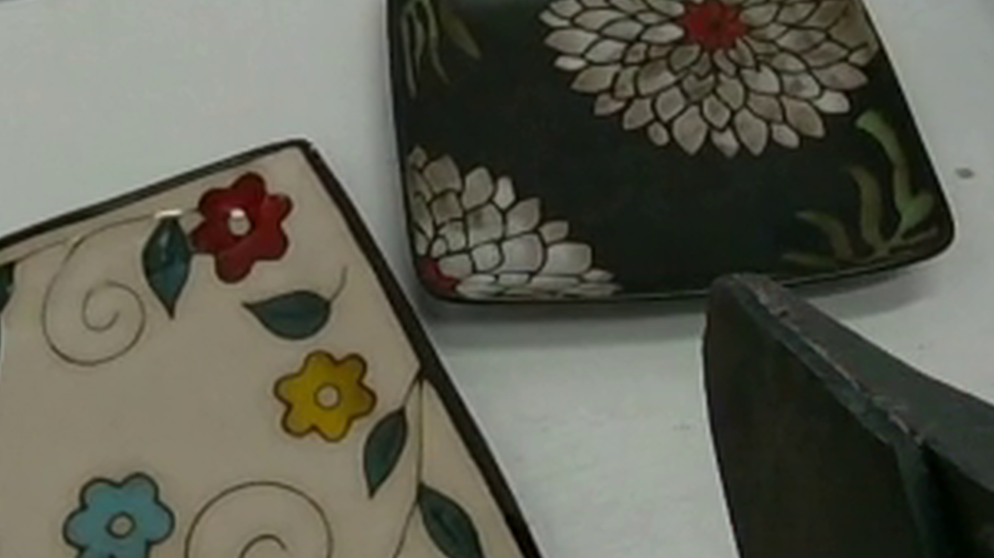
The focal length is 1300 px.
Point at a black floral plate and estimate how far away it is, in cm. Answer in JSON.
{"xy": [645, 107], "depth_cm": 52.4}
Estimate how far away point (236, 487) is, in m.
0.426
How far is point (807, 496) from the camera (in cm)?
11.2
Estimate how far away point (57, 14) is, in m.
0.595
